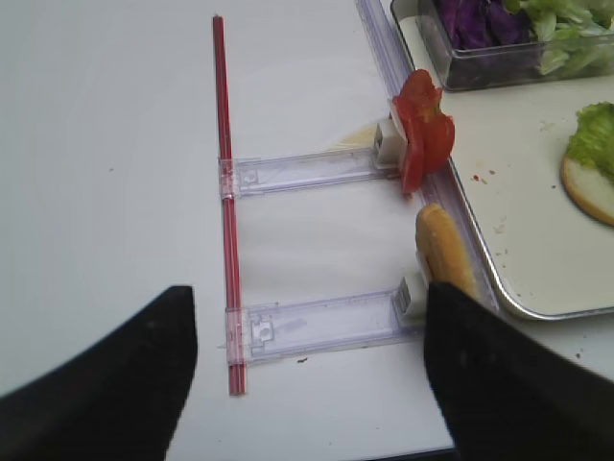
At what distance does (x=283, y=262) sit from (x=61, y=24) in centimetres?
37.5

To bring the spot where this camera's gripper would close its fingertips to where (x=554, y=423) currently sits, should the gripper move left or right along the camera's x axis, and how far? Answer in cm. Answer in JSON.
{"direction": "right", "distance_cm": 3.2}

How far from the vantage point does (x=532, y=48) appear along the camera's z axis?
41.1 cm

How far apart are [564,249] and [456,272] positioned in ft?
0.487

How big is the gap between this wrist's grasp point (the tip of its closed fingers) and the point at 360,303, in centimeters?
22.4

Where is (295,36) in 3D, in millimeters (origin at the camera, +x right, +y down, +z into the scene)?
(-13, -183, 501)

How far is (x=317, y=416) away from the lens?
0.298 m

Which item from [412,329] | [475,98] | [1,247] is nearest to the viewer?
[412,329]

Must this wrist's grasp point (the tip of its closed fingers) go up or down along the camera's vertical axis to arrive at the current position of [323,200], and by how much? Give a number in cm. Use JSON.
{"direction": "up", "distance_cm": 3.5}

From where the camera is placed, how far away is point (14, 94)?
0.457 metres

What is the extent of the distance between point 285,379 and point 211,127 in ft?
0.774

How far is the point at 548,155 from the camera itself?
40.3 centimetres

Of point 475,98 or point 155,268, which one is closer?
point 155,268

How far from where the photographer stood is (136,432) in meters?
0.082

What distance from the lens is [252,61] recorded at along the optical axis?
1.574 ft

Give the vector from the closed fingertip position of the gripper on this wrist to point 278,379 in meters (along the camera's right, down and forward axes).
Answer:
(-0.020, 0.084, 0.189)

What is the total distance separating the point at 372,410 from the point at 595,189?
0.240 meters

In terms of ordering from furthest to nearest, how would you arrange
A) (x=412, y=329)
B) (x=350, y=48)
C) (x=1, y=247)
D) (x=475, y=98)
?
(x=350, y=48) → (x=475, y=98) → (x=1, y=247) → (x=412, y=329)

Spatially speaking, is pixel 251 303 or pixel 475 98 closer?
pixel 251 303

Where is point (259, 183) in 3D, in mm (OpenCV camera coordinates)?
(-41, -21, 395)

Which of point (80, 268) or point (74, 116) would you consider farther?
point (74, 116)

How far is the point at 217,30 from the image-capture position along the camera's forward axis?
1.650ft

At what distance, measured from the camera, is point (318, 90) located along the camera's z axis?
1.505 feet

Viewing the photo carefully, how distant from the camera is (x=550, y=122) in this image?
1.386 ft

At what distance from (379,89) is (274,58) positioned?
112 millimetres

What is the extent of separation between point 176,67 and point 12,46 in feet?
0.582

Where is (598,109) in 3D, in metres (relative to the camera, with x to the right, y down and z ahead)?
(0.231, -0.079, 0.377)
